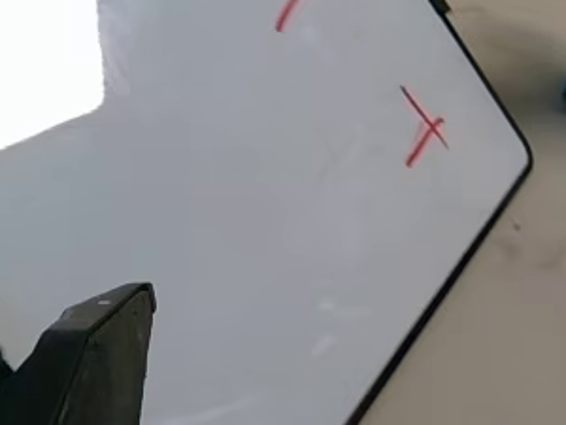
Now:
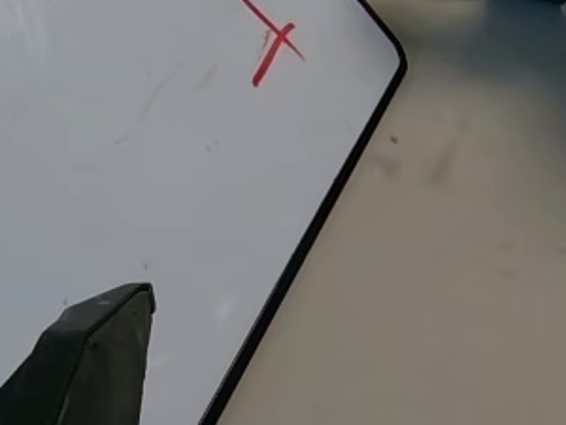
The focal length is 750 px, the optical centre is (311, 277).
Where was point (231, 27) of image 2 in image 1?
[393, 116]
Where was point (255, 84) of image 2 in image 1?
[408, 165]
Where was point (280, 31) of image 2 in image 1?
[431, 123]
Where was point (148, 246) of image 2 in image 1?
[312, 285]
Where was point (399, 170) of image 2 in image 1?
[519, 254]
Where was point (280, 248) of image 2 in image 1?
[413, 304]
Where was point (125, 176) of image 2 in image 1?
[301, 226]
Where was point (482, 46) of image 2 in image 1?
out of view
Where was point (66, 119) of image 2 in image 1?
[263, 175]
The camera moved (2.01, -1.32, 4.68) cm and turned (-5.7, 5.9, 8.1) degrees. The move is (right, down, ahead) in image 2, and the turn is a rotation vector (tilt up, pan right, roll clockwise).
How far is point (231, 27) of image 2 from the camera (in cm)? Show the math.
Same point in image 1: (393, 116)
Lens distortion: small
Corrected for the turn = (393, 116) rotated by (5.7, -5.9, -8.1) degrees = (287, 32)
Disparity in x = 287 - 231 = 56 px
Pixels from centre = 287 - 311 = -24 px
Depth = (focal length * move right - pixels from centre * move ahead) / disparity = (750 * 2.01 - (-24) * 4.68) / 56 = (1507.5 - (-112.32)) / 56 = 1619.82 / 56 = 28.9 cm
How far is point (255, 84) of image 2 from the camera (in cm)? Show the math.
Same point in image 1: (408, 165)
Lens distortion: small
Corrected for the turn = (408, 165) rotated by (5.7, -5.9, -8.1) degrees = (309, 81)
Disparity in x = 309 - 255 = 54 px
Pixels from centre = 309 - 311 = -2 px
Depth = (focal length * move right - pixels from centre * move ahead) / disparity = (750 * 2.01 - (-2) * 4.68) / 54 = (1507.5 - (-9.36)) / 54 = 1516.86 / 54 = 28.1 cm
